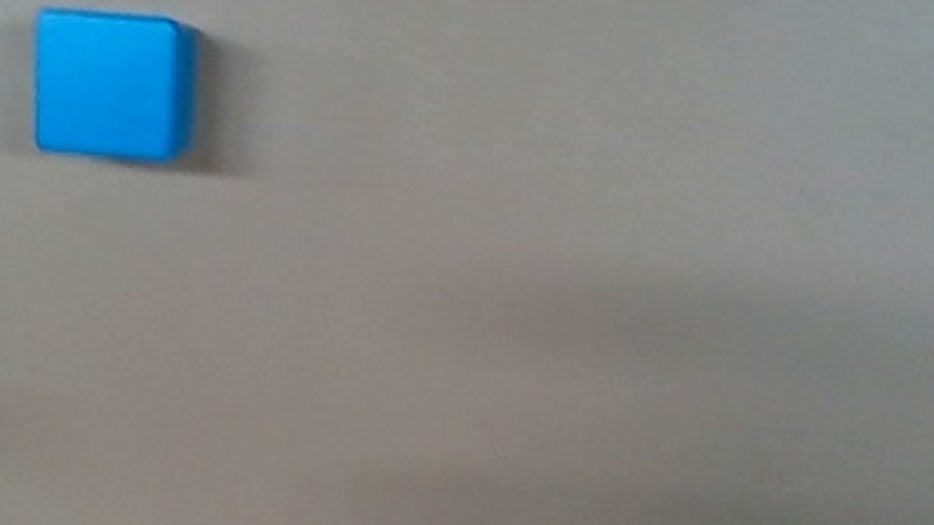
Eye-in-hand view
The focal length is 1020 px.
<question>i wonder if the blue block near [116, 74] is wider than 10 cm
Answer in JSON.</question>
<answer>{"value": false}</answer>
